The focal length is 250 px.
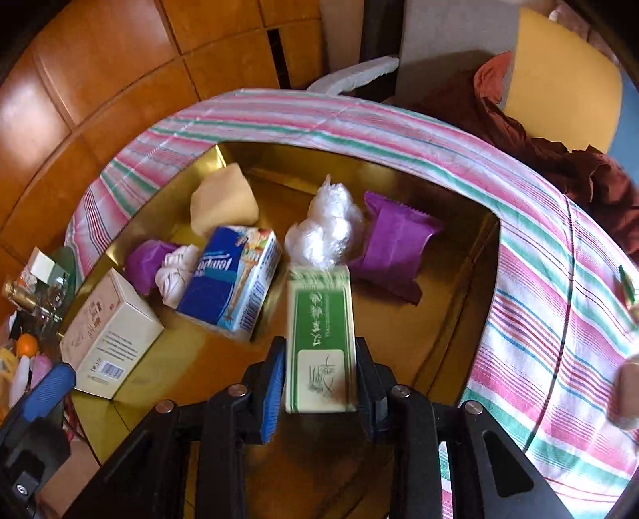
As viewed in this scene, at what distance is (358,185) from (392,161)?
0.270ft

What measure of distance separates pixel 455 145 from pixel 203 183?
0.943ft

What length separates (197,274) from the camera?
153 millimetres

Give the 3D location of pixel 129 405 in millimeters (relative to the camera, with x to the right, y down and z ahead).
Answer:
(-163, 121, 134)

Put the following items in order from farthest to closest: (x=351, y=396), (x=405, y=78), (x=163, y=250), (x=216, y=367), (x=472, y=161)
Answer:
(x=405, y=78) → (x=472, y=161) → (x=163, y=250) → (x=216, y=367) → (x=351, y=396)

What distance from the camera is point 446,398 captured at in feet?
0.285

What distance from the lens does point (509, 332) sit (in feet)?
0.430

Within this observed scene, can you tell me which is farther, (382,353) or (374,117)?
(374,117)

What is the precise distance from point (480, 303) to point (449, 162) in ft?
0.620

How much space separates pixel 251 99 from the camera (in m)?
0.430

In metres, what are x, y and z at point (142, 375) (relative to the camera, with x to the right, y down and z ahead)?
(-0.149, 0.094, 0.150)

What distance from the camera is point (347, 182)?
7.58 inches

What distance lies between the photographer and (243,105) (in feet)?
1.360

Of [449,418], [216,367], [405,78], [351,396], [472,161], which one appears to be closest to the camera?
[449,418]

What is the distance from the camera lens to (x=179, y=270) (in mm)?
169

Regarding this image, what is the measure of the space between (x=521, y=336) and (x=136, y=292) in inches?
12.01

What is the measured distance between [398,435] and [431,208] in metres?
0.145

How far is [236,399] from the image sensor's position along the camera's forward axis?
69 mm

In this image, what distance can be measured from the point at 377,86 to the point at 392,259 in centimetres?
89.9

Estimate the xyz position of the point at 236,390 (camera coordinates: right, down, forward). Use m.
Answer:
(-0.029, 0.045, 0.074)

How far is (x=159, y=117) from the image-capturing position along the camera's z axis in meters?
0.559

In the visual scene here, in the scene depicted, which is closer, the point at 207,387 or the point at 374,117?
the point at 207,387

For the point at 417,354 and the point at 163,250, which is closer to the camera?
the point at 417,354
